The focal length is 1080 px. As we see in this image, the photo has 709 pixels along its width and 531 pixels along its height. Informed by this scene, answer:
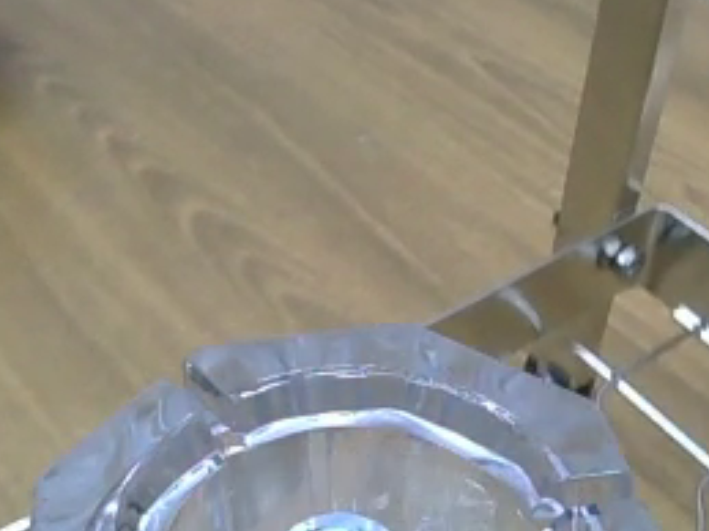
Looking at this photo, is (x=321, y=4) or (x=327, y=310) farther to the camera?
(x=321, y=4)

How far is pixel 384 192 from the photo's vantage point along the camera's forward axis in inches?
16.88

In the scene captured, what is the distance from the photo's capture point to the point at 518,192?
432 millimetres

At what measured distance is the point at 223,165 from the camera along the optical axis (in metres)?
0.439

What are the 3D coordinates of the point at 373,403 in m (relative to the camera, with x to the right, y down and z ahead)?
(0.002, 0.015, 0.117)

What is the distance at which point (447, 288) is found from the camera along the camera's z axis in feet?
1.269

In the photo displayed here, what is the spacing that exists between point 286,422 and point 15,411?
24.3 cm

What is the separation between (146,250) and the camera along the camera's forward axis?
1.303ft

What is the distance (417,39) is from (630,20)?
0.269 meters

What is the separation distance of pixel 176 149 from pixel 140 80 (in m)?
0.055

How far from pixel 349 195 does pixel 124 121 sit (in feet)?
0.339

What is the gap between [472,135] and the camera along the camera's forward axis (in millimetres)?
462

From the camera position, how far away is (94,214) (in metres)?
0.413

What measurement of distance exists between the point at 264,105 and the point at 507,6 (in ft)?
0.493

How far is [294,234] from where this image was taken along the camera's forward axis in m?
0.408

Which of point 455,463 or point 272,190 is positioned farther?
point 272,190

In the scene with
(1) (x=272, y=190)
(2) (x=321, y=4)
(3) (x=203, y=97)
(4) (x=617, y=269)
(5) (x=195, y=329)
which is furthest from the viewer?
(2) (x=321, y=4)

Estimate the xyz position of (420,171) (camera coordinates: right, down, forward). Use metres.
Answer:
(0.027, -0.037, 0.441)

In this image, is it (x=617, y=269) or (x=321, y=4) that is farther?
(x=321, y=4)

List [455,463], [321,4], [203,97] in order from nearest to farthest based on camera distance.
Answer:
[455,463] < [203,97] < [321,4]

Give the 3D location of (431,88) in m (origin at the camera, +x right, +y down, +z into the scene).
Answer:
(0.034, -0.077, 0.489)

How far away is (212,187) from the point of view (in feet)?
1.404

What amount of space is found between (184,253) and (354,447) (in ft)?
0.956
